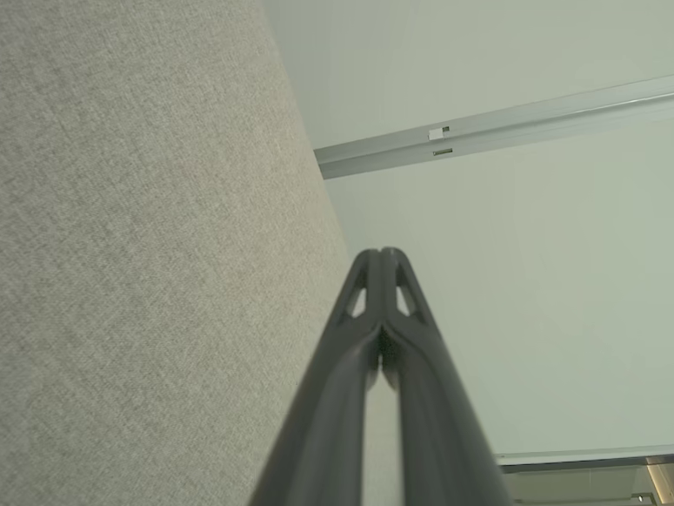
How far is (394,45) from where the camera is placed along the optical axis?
0.670 m

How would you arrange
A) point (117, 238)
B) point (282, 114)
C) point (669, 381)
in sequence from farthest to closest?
point (669, 381) → point (282, 114) → point (117, 238)

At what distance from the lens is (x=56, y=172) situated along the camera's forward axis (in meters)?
0.162

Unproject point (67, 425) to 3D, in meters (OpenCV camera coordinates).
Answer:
(-0.096, 0.062, 0.158)

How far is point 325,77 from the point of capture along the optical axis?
2.350 feet

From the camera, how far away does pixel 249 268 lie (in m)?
0.278

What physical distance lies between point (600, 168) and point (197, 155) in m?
0.730

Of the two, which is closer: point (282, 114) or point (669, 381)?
point (282, 114)

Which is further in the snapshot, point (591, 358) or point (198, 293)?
point (591, 358)

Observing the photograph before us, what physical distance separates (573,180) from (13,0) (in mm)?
804

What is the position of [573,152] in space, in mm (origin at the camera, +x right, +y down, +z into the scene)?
(419, -177, 709)

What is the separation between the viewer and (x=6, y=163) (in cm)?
14.6

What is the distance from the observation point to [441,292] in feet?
3.073

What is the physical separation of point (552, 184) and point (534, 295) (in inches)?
10.23

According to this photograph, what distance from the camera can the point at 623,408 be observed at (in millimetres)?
999

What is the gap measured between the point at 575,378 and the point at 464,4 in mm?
865

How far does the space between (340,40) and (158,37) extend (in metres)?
0.522

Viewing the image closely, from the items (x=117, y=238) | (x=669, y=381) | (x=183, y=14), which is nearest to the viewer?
(x=117, y=238)

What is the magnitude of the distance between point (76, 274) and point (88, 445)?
0.064 meters

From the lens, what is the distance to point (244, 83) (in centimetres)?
30.9

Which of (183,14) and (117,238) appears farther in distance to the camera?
(183,14)

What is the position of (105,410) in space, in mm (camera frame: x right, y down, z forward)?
(-90, 62, 173)

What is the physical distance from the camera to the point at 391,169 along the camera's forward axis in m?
0.801
